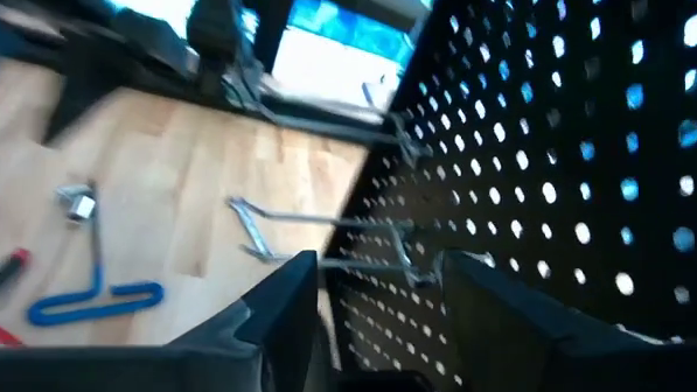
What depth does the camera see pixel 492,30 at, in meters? Relative to the camera, pixel 492,30 sits at a depth of 0.232m.
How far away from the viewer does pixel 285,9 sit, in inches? In camera coordinates, pixel 285,9 has a depth of 34.8in.
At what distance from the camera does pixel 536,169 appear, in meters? Pixel 536,169 appears at a camera distance of 0.204m.
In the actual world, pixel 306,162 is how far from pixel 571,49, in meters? The segment joining pixel 306,162 and pixel 571,49 has a length of 0.473m.
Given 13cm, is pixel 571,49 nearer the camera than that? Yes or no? No
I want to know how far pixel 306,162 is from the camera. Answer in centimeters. From the lens, pixel 306,162 is about 62.4cm away.
